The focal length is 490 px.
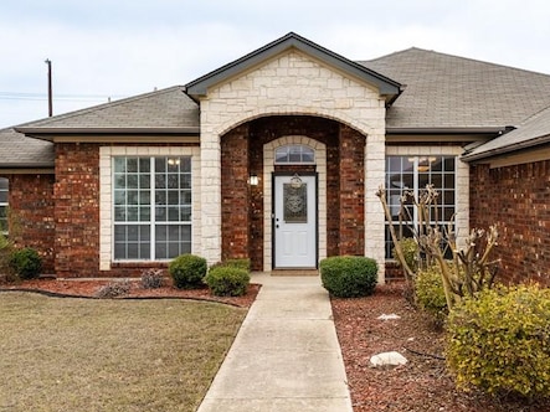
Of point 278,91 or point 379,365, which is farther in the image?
point 278,91

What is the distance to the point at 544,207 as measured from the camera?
742 cm

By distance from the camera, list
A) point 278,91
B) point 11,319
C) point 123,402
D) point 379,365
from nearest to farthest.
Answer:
point 123,402 < point 379,365 < point 11,319 < point 278,91

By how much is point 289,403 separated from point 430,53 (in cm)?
1371

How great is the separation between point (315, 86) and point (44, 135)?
19.7 ft

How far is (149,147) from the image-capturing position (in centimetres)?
1114

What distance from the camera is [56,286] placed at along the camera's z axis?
34.6 ft

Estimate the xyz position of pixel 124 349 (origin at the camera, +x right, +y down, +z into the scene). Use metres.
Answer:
(-1.84, 1.76, 6.12)

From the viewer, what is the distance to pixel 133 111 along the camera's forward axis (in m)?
11.8

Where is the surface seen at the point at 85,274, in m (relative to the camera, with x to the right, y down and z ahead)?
(-4.23, 1.54, 11.19)

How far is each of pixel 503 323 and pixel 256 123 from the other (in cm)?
865

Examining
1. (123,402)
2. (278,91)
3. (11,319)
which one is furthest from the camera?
(278,91)

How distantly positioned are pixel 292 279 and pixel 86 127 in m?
5.54

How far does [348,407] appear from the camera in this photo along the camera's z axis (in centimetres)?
422

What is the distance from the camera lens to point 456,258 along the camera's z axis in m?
5.08

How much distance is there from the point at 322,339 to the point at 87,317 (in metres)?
3.92

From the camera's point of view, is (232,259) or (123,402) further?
(232,259)

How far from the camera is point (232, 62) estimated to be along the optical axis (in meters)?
9.92

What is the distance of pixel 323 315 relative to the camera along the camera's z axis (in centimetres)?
763

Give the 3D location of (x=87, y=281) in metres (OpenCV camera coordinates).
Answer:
(-4.08, 1.64, 10.94)

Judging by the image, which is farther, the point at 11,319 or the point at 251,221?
the point at 251,221

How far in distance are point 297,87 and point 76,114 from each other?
529cm

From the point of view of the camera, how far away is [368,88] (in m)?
10.1
